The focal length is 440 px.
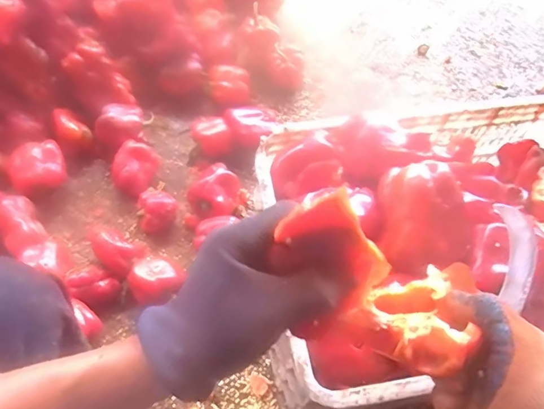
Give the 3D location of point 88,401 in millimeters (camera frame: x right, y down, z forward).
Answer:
(-114, 123, 275)

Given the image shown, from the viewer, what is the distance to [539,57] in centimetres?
110.9

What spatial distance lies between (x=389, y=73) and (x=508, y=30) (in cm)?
39.4

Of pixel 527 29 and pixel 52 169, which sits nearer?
pixel 52 169

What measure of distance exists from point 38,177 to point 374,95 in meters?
0.718

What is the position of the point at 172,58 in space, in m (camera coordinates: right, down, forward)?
(-0.209, -0.306, 0.925)

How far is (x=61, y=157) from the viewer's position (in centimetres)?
83.0

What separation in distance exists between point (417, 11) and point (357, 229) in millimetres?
1106

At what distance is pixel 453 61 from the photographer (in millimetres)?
1076

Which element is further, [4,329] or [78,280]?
[78,280]

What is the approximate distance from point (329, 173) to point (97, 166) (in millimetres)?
549

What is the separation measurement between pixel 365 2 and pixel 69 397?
1.194 meters

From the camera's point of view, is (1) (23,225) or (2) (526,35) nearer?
(1) (23,225)

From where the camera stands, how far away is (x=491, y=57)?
1.095 meters

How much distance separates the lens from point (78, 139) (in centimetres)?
87.6

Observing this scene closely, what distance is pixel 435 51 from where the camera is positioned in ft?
3.596

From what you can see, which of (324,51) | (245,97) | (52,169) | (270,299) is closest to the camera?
(270,299)

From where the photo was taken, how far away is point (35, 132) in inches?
35.48

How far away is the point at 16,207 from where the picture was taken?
0.770 metres

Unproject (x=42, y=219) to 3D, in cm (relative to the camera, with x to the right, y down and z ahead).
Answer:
(-41.9, 2.7, 80.4)

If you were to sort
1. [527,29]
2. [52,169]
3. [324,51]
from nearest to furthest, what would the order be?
1. [52,169]
2. [324,51]
3. [527,29]

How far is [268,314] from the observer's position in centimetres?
27.0

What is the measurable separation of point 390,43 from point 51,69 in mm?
786
